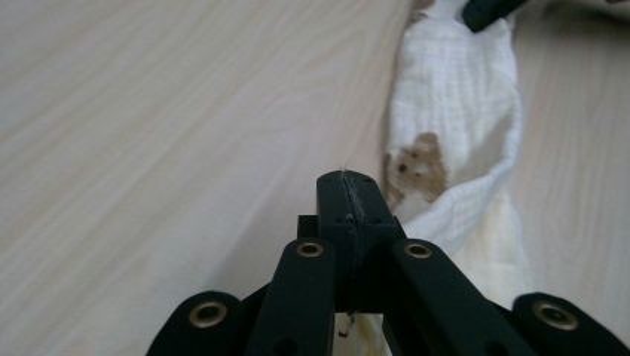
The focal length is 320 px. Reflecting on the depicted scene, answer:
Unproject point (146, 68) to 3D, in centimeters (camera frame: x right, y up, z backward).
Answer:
(-10.9, 7.1, -20.9)

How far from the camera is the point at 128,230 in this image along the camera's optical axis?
0.159 meters

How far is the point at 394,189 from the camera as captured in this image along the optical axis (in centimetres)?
17.9

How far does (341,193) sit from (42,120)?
0.632 feet

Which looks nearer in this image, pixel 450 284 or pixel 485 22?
pixel 450 284

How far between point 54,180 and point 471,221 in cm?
22.1

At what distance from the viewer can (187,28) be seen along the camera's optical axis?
0.230 meters

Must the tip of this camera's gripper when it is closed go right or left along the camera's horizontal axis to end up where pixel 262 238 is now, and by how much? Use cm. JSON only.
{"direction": "left", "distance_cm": 3.6}

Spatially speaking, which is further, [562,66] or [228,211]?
[562,66]

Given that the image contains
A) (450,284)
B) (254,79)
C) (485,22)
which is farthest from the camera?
(485,22)

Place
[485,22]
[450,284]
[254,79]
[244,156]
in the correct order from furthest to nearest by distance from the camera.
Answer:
[485,22]
[254,79]
[244,156]
[450,284]

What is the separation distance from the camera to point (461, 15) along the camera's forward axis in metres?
0.251

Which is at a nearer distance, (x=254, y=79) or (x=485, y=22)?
(x=254, y=79)

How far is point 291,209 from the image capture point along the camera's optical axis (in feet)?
0.559

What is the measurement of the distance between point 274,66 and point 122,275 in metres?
0.154

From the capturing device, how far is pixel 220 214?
166 mm

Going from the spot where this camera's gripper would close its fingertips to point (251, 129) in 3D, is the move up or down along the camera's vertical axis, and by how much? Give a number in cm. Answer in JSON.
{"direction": "up", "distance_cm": 3.5}

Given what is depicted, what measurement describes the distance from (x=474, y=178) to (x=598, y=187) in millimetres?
81

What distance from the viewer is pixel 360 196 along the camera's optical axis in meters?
0.091

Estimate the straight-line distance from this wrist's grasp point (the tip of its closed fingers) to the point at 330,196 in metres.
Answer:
0.022

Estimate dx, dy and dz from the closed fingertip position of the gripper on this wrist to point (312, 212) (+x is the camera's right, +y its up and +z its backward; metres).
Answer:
(-0.011, -0.012, -0.057)

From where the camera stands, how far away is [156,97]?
0.199 m

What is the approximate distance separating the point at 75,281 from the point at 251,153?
0.104m

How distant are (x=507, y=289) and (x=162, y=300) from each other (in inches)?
6.50

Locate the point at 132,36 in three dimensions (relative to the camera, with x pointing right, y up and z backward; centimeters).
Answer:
(-12.6, 9.8, -22.2)

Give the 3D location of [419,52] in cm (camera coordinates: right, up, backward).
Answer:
(7.9, 9.2, -23.7)

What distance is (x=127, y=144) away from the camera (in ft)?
0.596
